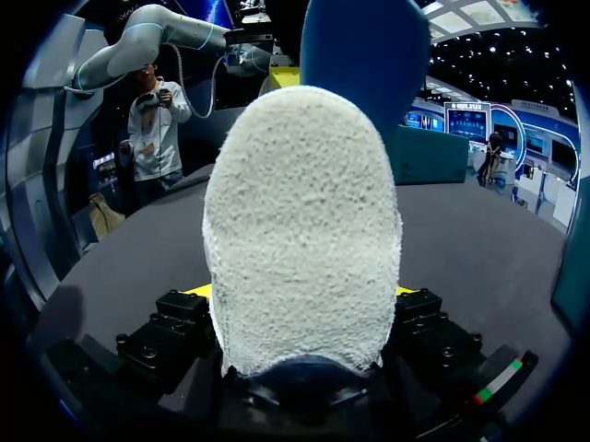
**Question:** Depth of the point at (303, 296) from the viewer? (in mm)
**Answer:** About 49 millimetres.

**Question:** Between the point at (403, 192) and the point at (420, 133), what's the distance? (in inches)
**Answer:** 6.3 inches or so.

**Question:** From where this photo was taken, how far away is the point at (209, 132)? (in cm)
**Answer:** The camera is 224.5 centimetres from the point at (209, 132).

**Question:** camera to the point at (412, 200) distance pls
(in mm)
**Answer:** 326 millimetres, roughly.

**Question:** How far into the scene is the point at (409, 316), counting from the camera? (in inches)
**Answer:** I'd estimate 2.5 inches.

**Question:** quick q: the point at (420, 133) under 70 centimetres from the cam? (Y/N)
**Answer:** Y.

